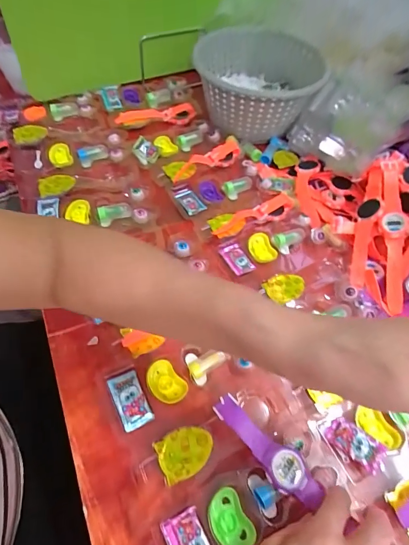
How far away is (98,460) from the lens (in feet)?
1.04

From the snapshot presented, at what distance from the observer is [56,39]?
486 millimetres

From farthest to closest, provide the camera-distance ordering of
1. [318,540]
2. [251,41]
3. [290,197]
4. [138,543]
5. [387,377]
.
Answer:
1. [251,41]
2. [290,197]
3. [138,543]
4. [318,540]
5. [387,377]

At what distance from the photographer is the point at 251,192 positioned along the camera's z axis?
550mm

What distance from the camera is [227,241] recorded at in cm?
46.9

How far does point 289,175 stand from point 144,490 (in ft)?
1.60

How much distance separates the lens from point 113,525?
11.60 inches

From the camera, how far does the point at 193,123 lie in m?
0.64

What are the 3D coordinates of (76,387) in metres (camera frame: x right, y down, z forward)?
(-0.135, 0.122, 0.355)

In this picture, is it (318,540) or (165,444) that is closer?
(318,540)

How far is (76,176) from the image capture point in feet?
1.67

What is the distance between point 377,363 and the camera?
0.536 ft

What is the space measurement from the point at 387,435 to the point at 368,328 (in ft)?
0.78

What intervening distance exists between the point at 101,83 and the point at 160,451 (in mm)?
652

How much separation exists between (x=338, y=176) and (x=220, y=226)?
0.711ft

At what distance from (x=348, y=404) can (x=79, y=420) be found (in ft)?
0.91

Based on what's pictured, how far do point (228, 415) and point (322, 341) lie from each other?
189 mm

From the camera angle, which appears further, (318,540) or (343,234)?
(343,234)

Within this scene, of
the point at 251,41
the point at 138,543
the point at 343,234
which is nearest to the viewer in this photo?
the point at 138,543

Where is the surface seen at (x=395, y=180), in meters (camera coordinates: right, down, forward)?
(0.269, -0.129, 0.471)

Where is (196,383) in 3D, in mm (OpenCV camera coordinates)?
(-8, 120, 362)

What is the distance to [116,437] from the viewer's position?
32.7cm

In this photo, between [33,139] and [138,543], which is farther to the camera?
[33,139]
